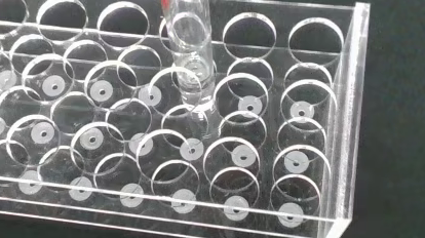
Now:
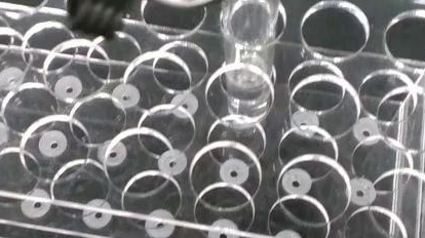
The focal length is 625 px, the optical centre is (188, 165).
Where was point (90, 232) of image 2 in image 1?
[76, 204]
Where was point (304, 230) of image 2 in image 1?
[250, 195]
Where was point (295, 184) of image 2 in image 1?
[242, 158]
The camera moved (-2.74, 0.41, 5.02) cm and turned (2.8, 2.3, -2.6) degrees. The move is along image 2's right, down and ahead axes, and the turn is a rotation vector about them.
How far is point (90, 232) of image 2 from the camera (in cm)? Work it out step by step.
Match in image 1: (76, 204)
Lens distortion: small
Corrected for the turn = (76, 204) rotated by (-2.8, -2.3, 2.6) degrees = (47, 229)
Shift in x = 47 - 90 = -43 px
Pixels from centre = 47 - 188 = -141 px
Depth = (focal length · move right - pixels from centre · move ahead) / shift = (625 · (-2.74) - (-141) · 5.02) / (-43) = (-1712.5 - (-707.82)) / (-43) = -1004.68 / (-43) = 23.4 cm
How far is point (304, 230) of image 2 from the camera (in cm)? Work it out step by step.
Match in image 1: (250, 195)
Lens distortion: small
Corrected for the turn = (250, 195) rotated by (-2.8, -2.3, 2.6) degrees = (223, 228)
Shift in x = 223 - 304 = -81 px
Pixels from centre = 223 - 188 = 35 px
Depth = (focal length · move right - pixels from centre · move ahead) / shift = (625 · (-2.74) - 35 · 5.02) / (-81) = (-1712.5 - 175.7) / (-81) = -1888.2 / (-81) = 23.3 cm
